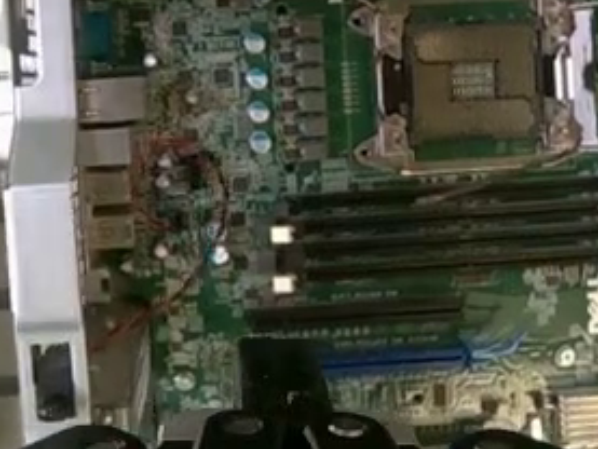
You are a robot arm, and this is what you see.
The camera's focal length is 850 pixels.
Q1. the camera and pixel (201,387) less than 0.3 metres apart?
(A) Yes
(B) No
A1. B

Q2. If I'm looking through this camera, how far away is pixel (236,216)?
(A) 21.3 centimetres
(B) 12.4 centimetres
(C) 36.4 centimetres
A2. C

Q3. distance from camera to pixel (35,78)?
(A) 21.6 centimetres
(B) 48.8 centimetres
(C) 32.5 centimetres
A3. A

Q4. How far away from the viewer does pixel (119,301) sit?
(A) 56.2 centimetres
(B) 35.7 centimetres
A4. B

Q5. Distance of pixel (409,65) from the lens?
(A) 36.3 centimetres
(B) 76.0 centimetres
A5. A

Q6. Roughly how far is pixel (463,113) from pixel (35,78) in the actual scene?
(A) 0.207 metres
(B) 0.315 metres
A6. A

